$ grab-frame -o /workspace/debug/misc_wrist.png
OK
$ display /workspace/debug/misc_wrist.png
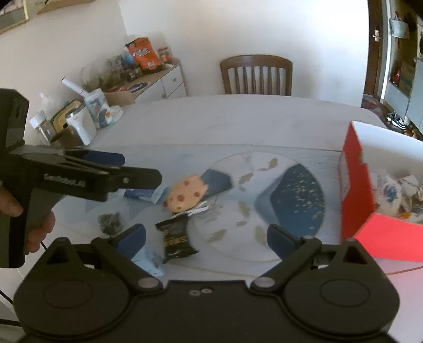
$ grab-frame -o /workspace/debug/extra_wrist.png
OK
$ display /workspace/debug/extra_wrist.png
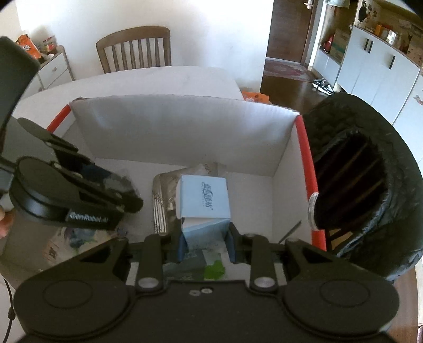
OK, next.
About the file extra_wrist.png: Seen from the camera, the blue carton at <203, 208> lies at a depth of 107 millimetres.
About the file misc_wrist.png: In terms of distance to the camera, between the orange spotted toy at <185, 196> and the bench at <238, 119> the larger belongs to the bench.
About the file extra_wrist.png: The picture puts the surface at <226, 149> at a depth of 234 millimetres.
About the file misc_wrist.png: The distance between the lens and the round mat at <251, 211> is 326 millimetres.
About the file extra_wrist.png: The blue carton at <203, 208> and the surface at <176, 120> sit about 134 millimetres from each other.
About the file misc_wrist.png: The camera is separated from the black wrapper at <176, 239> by 278 millimetres.
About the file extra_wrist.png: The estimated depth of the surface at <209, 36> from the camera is 903 millimetres.
